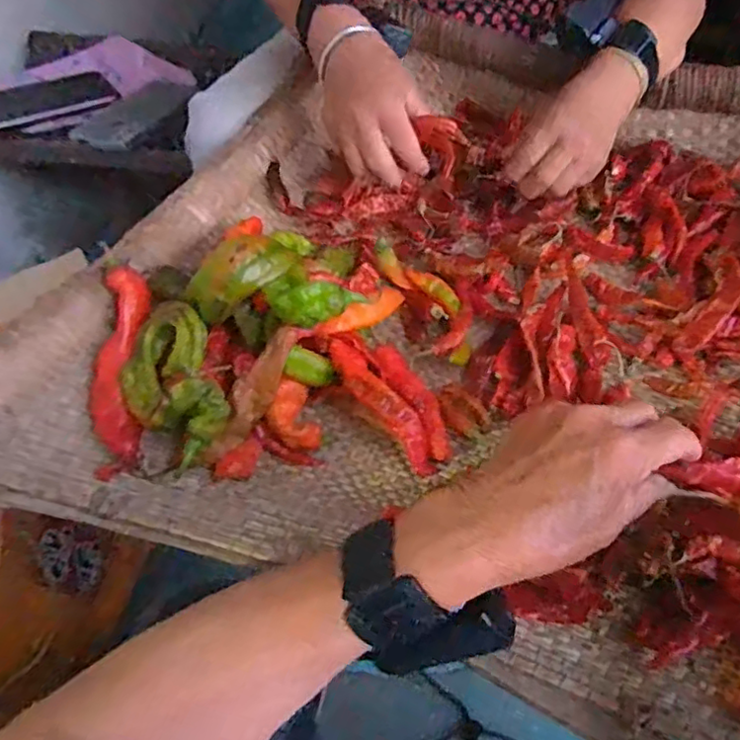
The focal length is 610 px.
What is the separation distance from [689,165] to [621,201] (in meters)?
0.08

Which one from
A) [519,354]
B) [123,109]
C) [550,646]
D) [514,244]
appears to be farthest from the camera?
[123,109]

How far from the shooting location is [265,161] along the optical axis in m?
0.61

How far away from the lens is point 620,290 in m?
0.51

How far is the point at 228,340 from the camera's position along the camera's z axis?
512mm

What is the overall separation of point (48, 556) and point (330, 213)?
43.9 centimetres

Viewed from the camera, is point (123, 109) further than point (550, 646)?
Yes

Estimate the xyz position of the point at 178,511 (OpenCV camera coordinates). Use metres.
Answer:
(-0.121, 0.095, 0.441)

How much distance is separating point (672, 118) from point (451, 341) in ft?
1.23

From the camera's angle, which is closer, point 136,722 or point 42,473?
point 136,722

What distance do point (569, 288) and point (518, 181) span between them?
10.9 cm

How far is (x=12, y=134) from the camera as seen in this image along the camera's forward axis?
2.871 ft

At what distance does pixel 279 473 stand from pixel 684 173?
1.597ft

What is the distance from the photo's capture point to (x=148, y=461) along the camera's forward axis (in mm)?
470

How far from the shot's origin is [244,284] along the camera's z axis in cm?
43.3

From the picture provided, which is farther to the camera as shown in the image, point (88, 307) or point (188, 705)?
point (88, 307)

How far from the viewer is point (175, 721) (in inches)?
10.71

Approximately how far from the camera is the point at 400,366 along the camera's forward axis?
49.4 centimetres

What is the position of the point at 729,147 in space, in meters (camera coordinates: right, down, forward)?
(0.395, -0.243, 0.598)

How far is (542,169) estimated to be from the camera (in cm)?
51.6

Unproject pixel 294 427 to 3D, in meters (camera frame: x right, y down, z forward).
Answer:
(-0.048, 0.042, 0.462)

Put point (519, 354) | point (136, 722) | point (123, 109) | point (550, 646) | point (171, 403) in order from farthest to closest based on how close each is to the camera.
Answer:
1. point (123, 109)
2. point (519, 354)
3. point (171, 403)
4. point (550, 646)
5. point (136, 722)

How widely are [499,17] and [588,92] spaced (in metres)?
0.24
